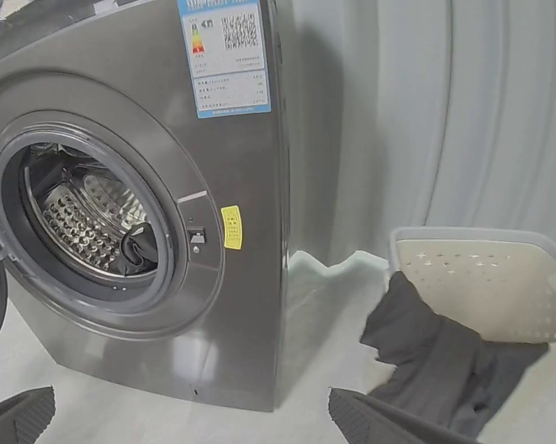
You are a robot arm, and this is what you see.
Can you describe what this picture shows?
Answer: A grey front-loading washing machine stands open with something dark inside, next to a pale laundry basket with dark fabric draped over it, in front of a light curtain.
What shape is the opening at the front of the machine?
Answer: The opening is round.
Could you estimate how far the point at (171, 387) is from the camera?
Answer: 21.8 inches
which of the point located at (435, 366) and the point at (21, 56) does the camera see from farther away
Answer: the point located at (435, 366)
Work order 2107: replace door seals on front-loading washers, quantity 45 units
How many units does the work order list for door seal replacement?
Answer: 45 units
